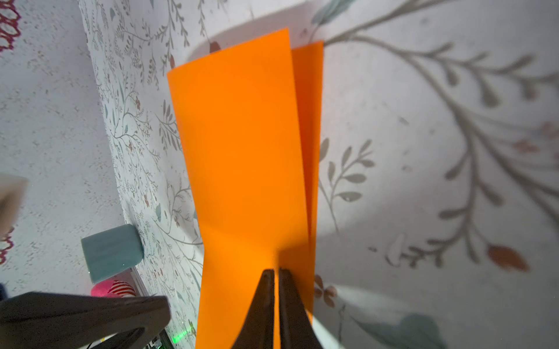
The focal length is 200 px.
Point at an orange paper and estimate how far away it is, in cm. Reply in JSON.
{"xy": [237, 103], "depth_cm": 9.1}
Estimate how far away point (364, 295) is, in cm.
6.9
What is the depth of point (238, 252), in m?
0.12
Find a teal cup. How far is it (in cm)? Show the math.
Pixel: (113, 250)
Edges: (106, 230), (120, 272)
Apparent span = √((120 - 106)² + (272 - 230)²) = 44 px
Physical span ≈ 7.3 cm
Depth = focal length × physical span / apparent span = 200 × 7.3 / 44 = 33.2 cm
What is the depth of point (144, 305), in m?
0.13
